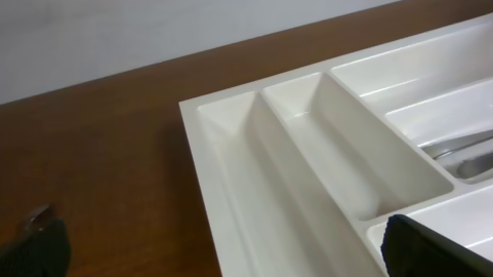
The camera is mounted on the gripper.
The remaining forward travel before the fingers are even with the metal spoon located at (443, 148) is 7.9in.
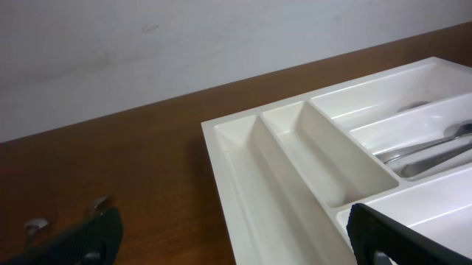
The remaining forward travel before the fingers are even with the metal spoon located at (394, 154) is 8.0in.
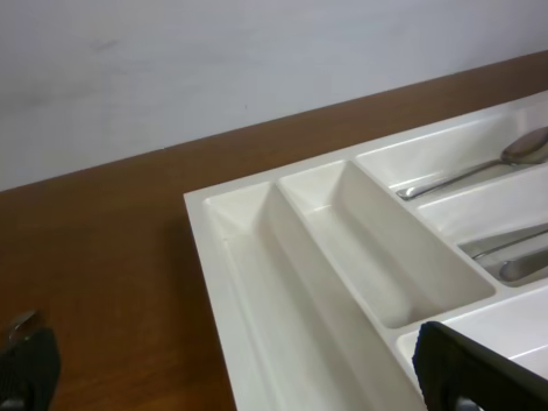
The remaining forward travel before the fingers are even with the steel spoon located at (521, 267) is 6.8in.
